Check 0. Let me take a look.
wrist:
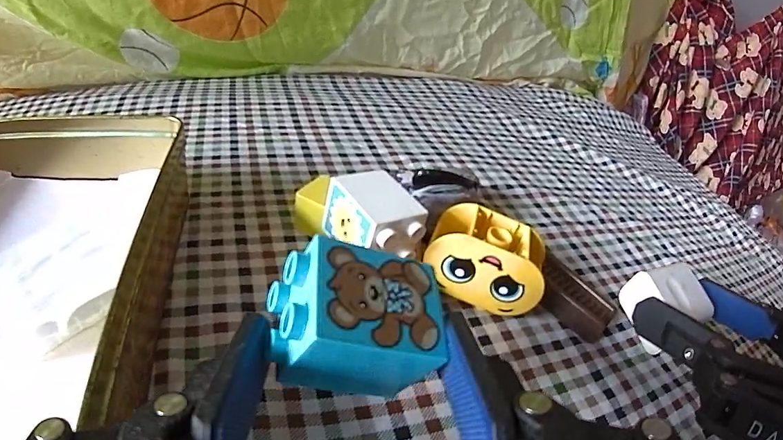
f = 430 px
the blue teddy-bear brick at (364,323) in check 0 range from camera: 0.099 meters
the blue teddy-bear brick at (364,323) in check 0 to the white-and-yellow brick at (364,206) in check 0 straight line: 0.091 meters
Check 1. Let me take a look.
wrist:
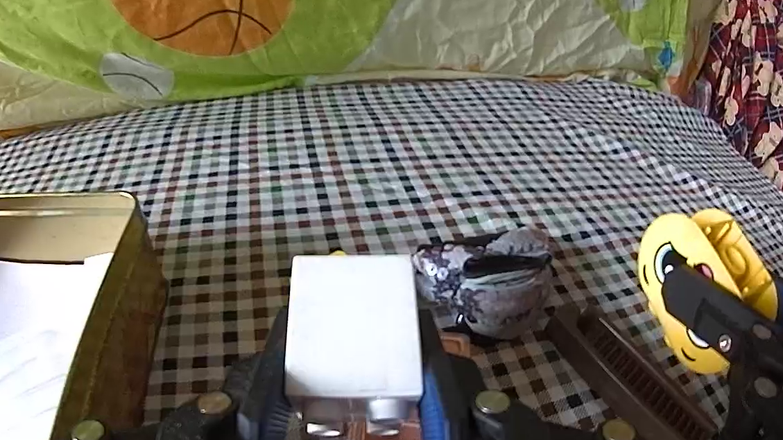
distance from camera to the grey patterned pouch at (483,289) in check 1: 0.163 meters
